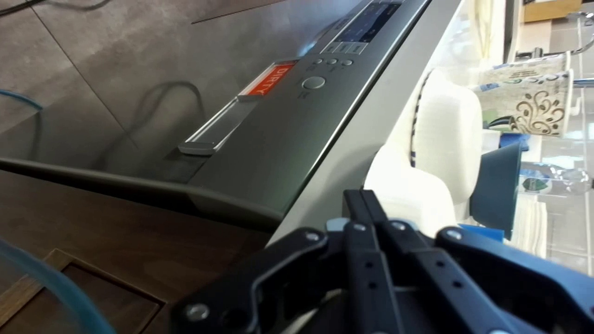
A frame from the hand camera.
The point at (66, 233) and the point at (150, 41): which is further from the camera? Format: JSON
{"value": "point at (150, 41)"}
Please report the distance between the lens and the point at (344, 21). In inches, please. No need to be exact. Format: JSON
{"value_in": 17}
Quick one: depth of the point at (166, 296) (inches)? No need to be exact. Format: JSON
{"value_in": 8}
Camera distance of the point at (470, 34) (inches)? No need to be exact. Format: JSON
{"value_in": 18}
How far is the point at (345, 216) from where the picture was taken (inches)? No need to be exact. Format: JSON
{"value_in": 6}
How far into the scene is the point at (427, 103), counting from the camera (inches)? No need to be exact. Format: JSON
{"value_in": 11}
